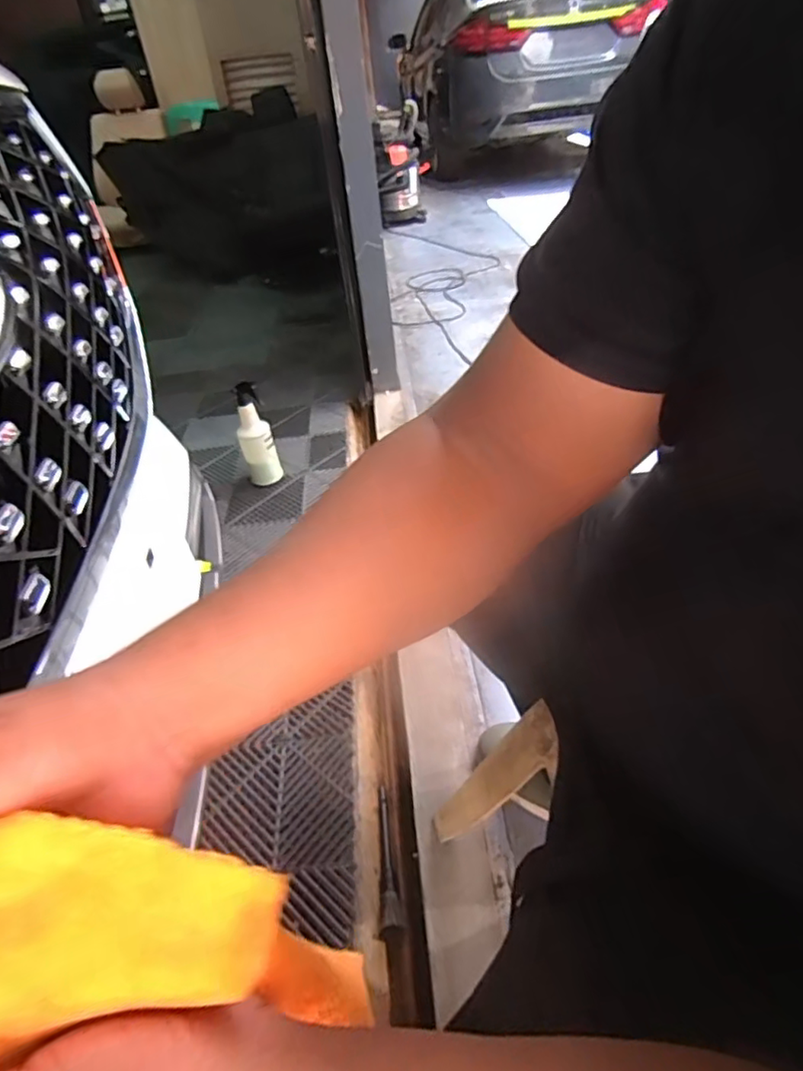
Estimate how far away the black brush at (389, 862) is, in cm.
87.4
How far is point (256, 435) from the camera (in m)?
1.50
